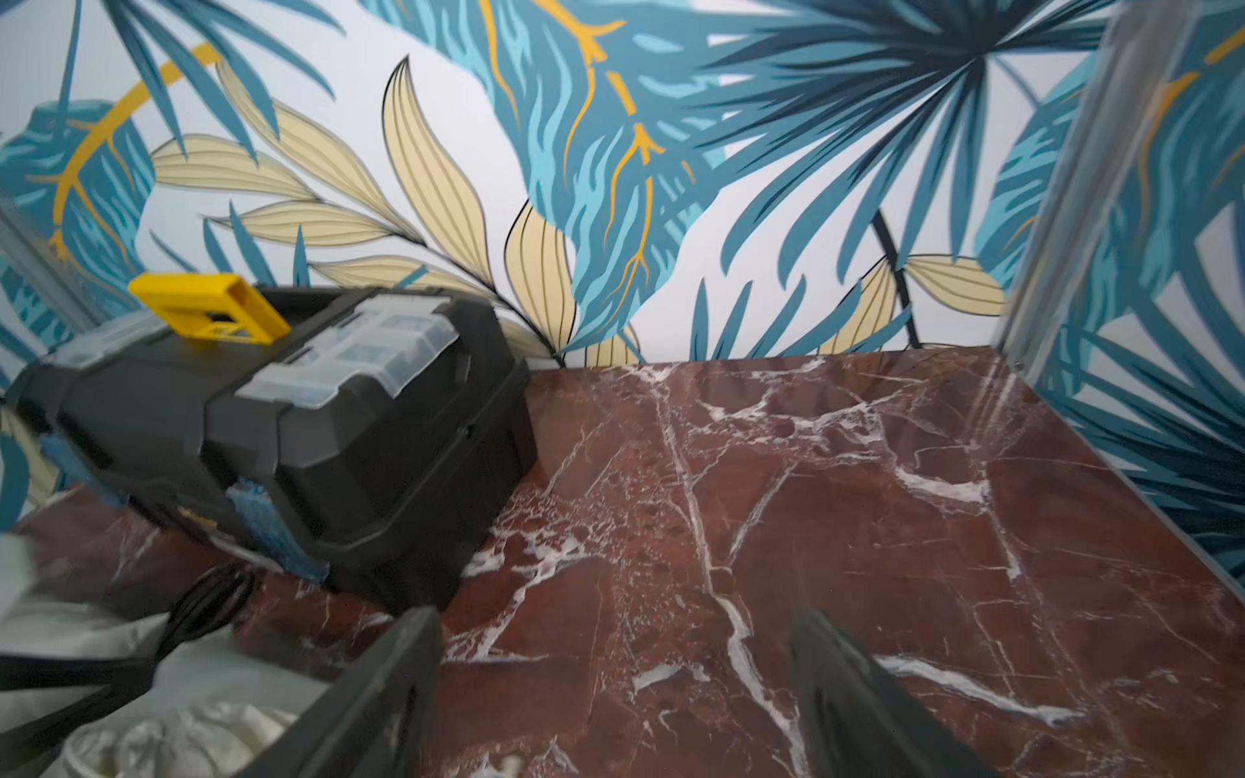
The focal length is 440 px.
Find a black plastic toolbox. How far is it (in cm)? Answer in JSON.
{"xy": [365, 487], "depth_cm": 26.1}
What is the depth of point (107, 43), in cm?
44.6
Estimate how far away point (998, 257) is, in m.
0.473
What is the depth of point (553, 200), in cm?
48.8
